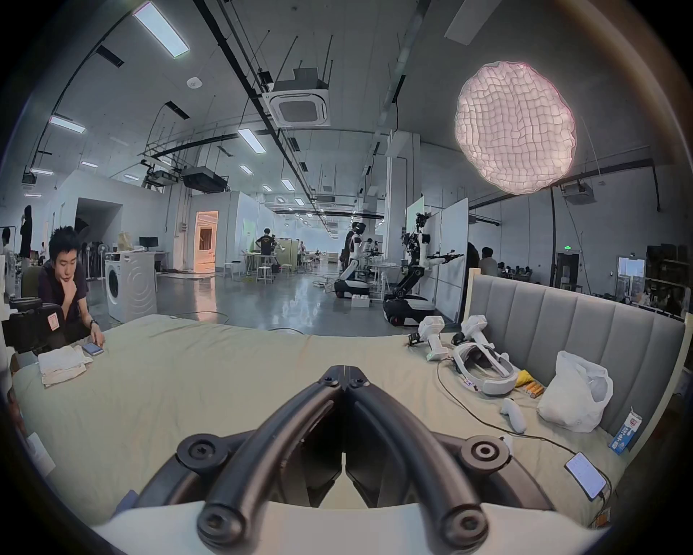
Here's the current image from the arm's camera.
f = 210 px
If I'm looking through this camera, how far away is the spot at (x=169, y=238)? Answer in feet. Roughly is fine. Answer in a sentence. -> The distance from the camera to the spot at (x=169, y=238) is 17 ft.
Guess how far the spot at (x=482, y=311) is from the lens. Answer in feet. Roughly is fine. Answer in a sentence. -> From the lens, the spot at (x=482, y=311) is about 3 ft away.
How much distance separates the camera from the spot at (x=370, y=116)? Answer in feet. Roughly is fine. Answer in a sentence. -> The distance between the lens and the spot at (x=370, y=116) is 14 ft.
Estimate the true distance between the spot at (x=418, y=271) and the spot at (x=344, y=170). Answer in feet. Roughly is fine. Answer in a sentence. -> As the crow flies, the spot at (x=418, y=271) to the spot at (x=344, y=170) is 20 ft.
